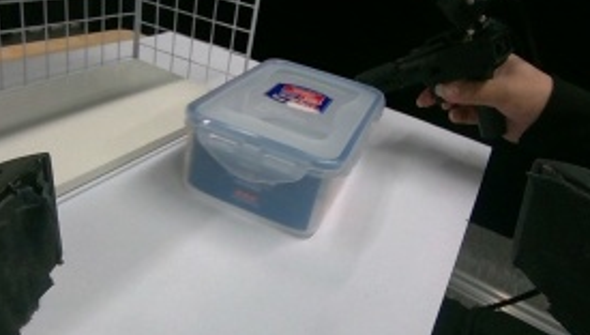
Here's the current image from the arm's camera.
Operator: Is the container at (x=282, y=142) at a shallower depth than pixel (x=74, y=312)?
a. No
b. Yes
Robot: a
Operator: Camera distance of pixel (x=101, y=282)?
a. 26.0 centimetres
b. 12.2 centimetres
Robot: a
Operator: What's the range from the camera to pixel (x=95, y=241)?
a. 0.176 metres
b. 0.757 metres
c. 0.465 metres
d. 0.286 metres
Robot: d
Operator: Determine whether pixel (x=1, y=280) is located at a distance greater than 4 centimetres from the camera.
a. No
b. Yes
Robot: b
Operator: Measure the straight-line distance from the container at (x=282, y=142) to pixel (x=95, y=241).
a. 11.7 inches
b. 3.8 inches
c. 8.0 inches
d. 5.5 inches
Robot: d
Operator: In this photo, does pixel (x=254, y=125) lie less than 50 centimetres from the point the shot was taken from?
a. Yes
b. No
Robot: a
